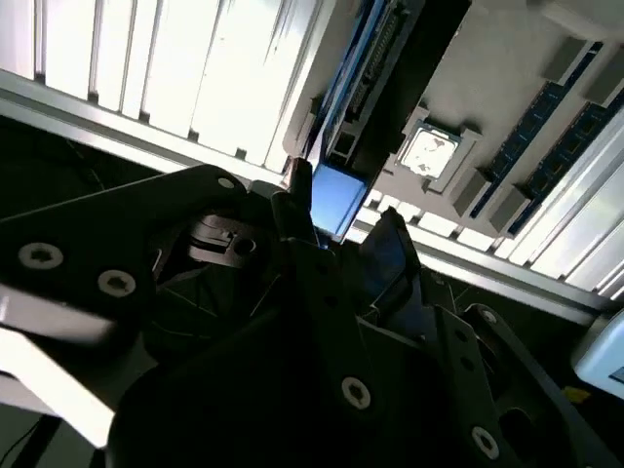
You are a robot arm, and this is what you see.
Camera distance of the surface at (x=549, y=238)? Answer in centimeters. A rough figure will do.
It's about 34 cm away.
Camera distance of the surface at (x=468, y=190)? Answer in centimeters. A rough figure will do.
It's about 30 cm away.
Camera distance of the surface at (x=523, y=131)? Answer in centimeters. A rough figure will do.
It's about 27 cm away.
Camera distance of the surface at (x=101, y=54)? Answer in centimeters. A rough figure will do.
It's about 28 cm away.
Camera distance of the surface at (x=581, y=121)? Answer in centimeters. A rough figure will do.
It's about 27 cm away.
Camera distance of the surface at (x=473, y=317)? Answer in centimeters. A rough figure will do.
It's about 12 cm away.
